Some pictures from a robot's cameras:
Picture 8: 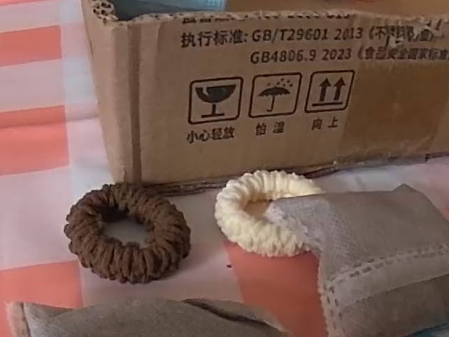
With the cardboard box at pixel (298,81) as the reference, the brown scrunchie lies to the left in the picture.
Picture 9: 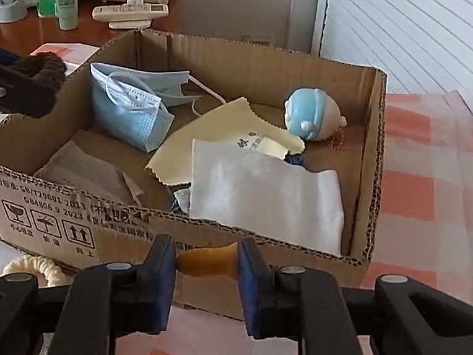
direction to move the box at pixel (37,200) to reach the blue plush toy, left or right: right
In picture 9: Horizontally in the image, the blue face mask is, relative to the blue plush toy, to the left.
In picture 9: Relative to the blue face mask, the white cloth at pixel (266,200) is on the right in the image.
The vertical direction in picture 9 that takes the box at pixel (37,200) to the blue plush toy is up.
